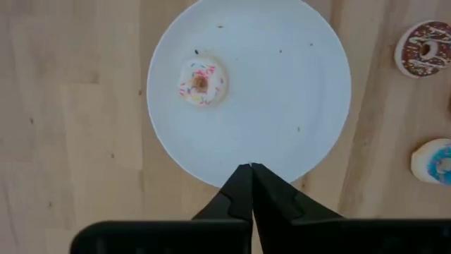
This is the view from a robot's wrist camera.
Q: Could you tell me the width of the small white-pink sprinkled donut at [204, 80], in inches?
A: 1.8 in.
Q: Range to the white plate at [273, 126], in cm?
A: 24.5 cm.
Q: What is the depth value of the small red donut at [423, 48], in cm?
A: 20.1 cm.
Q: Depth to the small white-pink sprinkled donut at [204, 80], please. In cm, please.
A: 22.1 cm.
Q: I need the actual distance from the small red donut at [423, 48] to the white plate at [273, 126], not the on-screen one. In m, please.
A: 0.150 m.
